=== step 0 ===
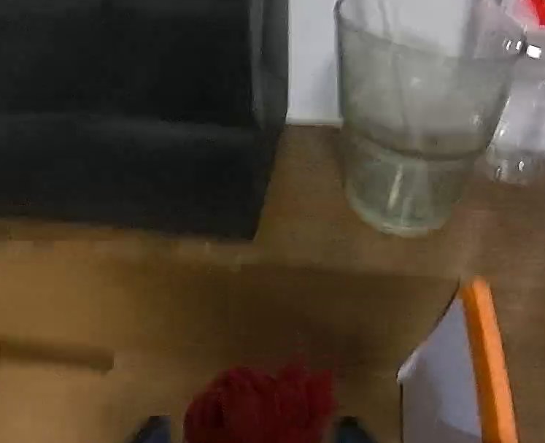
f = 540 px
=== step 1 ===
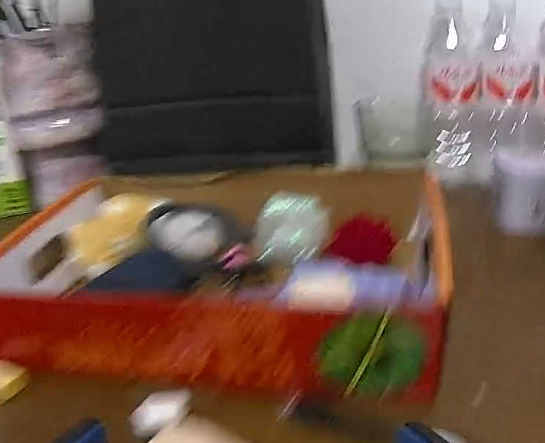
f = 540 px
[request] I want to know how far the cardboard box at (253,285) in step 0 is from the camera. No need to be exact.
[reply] 17 cm from the camera.
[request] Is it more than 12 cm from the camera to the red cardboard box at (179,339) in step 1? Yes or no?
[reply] Yes.
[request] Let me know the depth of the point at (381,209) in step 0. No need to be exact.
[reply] Its depth is about 27 cm.
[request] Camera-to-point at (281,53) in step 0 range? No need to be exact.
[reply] It's about 28 cm away.
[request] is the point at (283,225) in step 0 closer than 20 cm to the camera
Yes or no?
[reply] No.
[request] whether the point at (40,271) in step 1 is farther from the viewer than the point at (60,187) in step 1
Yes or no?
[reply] No.
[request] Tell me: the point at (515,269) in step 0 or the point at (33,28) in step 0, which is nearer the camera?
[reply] Closer: the point at (33,28) in step 0
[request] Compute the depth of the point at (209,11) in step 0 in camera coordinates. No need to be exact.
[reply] The point at (209,11) in step 0 sits about 19 cm away.
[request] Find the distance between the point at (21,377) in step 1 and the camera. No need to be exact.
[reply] It's about 33 cm away.
